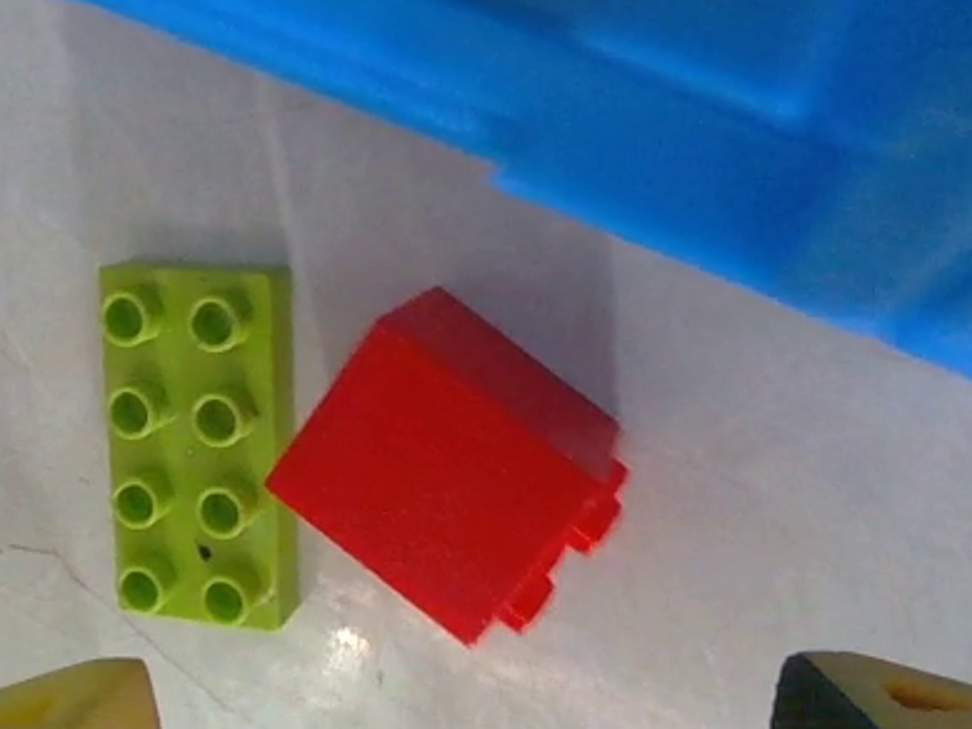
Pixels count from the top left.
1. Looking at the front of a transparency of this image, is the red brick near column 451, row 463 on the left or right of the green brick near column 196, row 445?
right
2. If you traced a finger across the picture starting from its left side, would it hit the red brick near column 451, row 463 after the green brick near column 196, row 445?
yes
